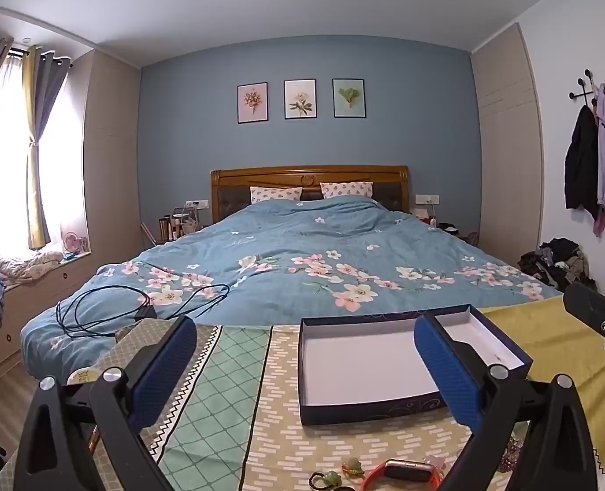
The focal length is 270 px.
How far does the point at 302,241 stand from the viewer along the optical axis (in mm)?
1173

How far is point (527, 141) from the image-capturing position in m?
1.474

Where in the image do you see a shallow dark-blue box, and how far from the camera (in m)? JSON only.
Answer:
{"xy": [359, 370], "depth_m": 0.320}

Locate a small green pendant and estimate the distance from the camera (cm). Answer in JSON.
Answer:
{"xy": [352, 467], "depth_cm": 17.4}

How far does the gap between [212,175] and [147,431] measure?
96.84 inches

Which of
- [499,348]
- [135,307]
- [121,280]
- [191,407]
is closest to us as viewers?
[191,407]

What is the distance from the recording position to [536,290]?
63.1cm

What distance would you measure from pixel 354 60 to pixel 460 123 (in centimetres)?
120.3

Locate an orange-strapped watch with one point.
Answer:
[394, 483]

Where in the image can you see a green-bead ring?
(323, 480)

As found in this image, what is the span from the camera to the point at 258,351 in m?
0.371

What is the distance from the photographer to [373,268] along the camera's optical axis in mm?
976

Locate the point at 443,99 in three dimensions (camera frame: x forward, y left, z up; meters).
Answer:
(2.118, -1.382, 1.428)

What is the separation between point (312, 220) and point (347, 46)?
5.890 ft

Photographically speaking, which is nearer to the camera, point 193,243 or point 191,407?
point 191,407

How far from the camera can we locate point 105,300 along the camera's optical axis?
0.668 metres

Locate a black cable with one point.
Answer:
(125,304)

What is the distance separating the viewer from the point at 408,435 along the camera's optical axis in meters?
0.207

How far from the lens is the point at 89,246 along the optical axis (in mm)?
1830

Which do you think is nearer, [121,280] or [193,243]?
[121,280]

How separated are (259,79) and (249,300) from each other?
7.677ft

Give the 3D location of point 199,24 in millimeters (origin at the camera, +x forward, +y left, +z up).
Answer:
(1655, 912, 1922)

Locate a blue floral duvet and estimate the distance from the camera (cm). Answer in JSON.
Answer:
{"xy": [302, 255], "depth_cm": 98.0}
